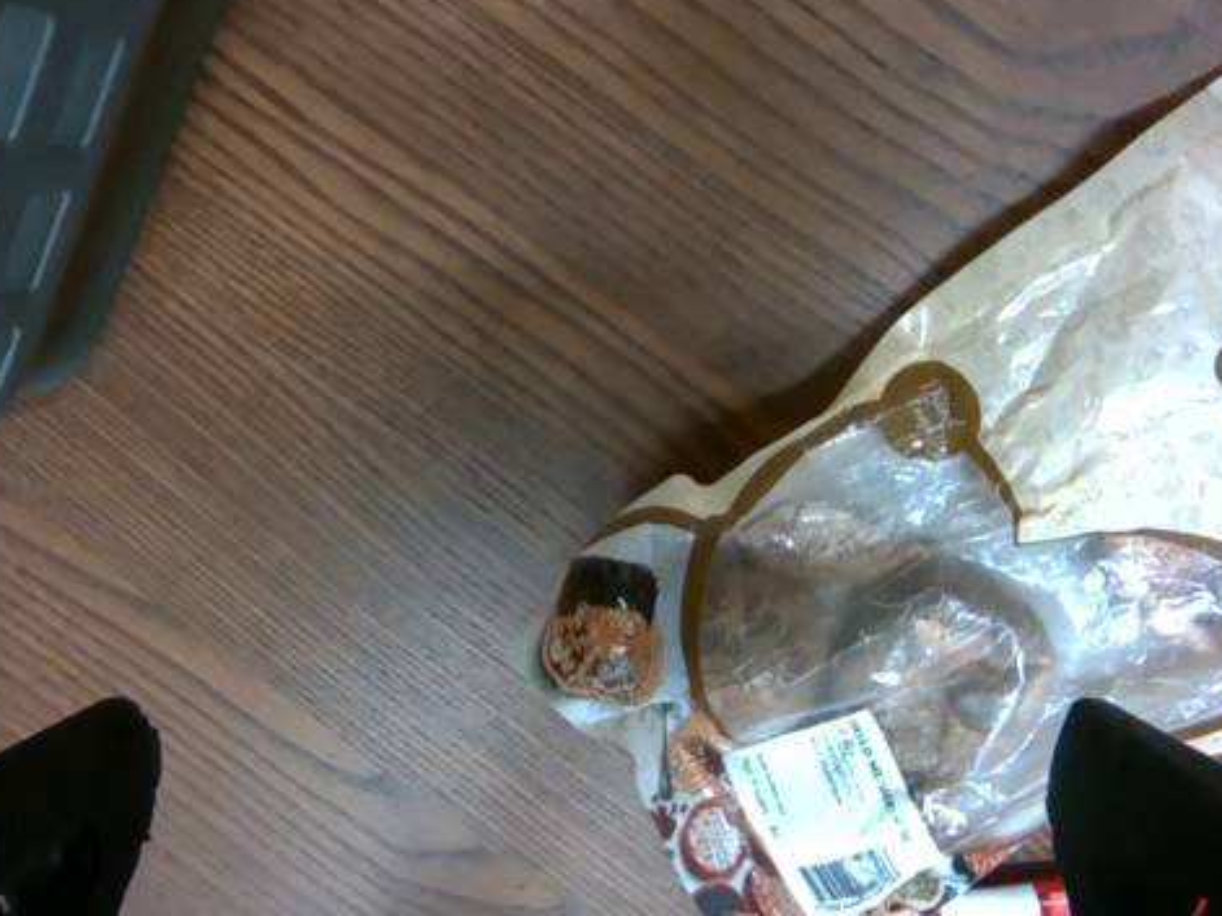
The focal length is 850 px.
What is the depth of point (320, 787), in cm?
27.1
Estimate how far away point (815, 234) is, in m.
0.206
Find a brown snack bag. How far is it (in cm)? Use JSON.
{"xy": [1085, 509], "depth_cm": 18.4}
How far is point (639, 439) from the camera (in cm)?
22.6
